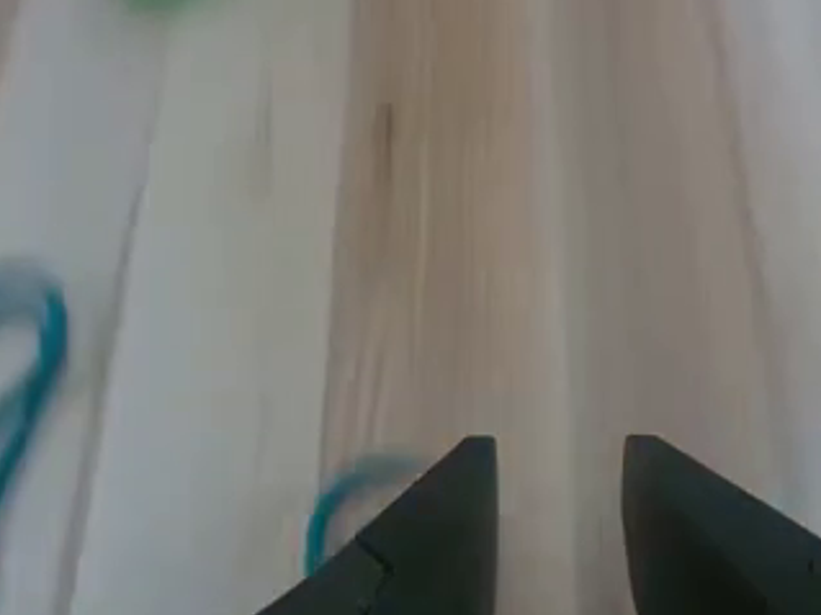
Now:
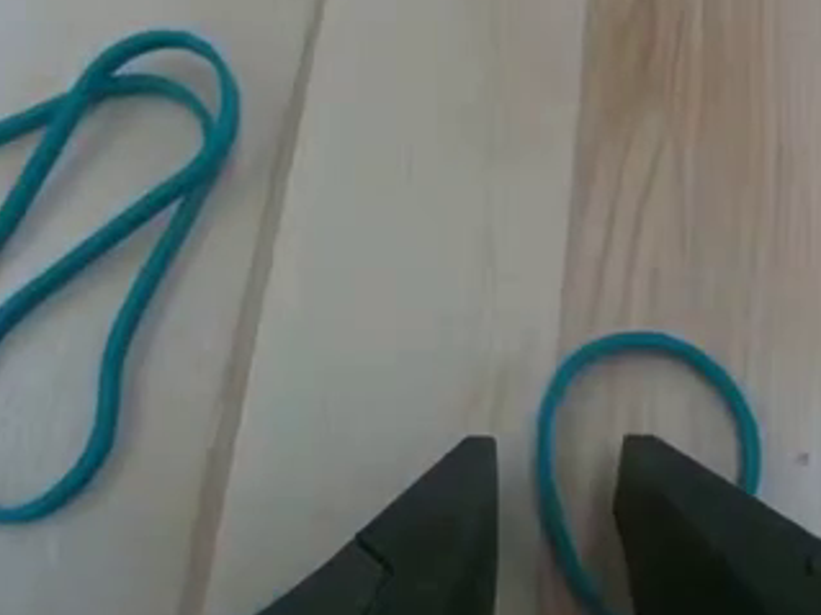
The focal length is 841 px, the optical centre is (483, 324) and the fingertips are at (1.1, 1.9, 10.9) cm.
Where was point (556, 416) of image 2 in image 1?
[329, 529]
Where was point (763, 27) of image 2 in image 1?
[476, 186]
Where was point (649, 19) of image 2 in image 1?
[387, 192]
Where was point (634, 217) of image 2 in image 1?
[377, 358]
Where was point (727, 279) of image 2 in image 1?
[449, 399]
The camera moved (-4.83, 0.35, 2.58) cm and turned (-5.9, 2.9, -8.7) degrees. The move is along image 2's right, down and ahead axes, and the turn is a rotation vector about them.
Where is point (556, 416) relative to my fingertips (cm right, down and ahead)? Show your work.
In image 1: (329, 529)
Lens distortion: small
Corrected for the turn = (329, 529) rotated by (5.9, -2.9, 8.7) degrees = (265, 413)
Shift in x = 265 − 556 = -291 px
Pixels from centre = 265 − 483 = -218 px
Depth = (focal length × move right − pixels from centre × move ahead) ÷ shift = (841 × (-4.83) − (-218) × 2.58) ÷ (-291) = (-4062.03 − (-562.44)) ÷ (-291) = -3499.59 ÷ (-291) = 12.0 cm
Right of the camera = (x − centre x) × depth ÷ focal length = (556 − 483) × 12.0 ÷ 841 = 1.0 cm
Down from the camera = (y − centre y) × depth ÷ focal length = (416 − 324) × 12.0 ÷ 841 = 1.3 cm
From the fingertips = (right, down, depth) − fingertips = (1.0, 1.3, 12.0) − (1.1, 1.9, 10.9) = (-0.1, -0.6, 1.1) cm
Between the fingers? maybe
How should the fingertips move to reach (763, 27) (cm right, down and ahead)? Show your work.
In image 1: (476, 186)
Lens distortion: small
Corrected for the turn = (476, 186) rotated by (5.9, -2.9, 8.7) degrees = (461, 93)
Shift in x = 461 − 763 = -302 px
Pixels from centre = 461 − 483 = -22 px
Depth = (focal length × move right − pixels from centre × move ahead) ÷ shift = (841 × (-4.83) − (-22) × 2.58) ÷ (-302) = (-4062.03 − (-56.76)) ÷ (-302) = -4005.27 ÷ (-302) = 13.3 cm
Right of the camera = (x − centre x) × depth ÷ focal length = (763 − 483) × 13.3 ÷ 841 = 4.4 cm
Down from the camera = (y − centre y) × depth ÷ focal length = (27 − 324) × 13.3 ÷ 841 = -4.7 cm
From the fingertips = (right, down, depth) − fingertips = (4.4, -4.7, 13.3) − (1.1, 1.9, 10.9) = (3.3, -6.6, 2.4) cm
Between the fingers? no
